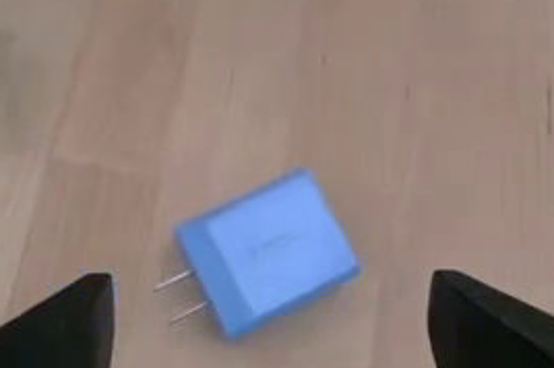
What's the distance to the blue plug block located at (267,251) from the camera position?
Approximately 0.238 meters.
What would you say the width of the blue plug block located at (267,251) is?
0.053 meters wide.
